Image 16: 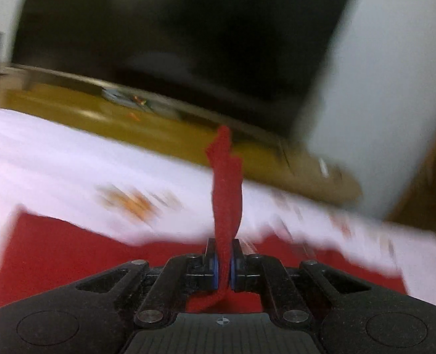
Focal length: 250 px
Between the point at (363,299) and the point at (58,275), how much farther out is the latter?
It's 0.097 meters farther away.

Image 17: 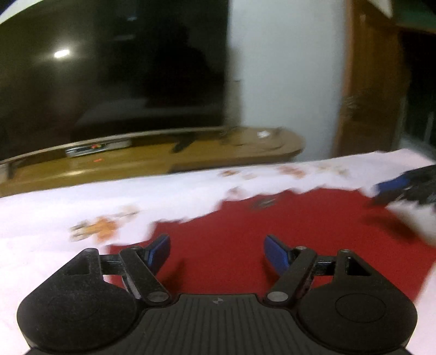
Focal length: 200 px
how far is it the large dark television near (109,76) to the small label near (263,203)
Somewhere around 0.697 meters.

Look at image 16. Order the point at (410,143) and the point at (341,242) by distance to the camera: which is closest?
The point at (341,242), I think.

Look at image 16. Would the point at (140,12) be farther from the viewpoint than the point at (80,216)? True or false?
True

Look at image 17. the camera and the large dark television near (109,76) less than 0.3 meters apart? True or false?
False

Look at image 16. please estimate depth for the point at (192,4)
That's 0.637 meters.

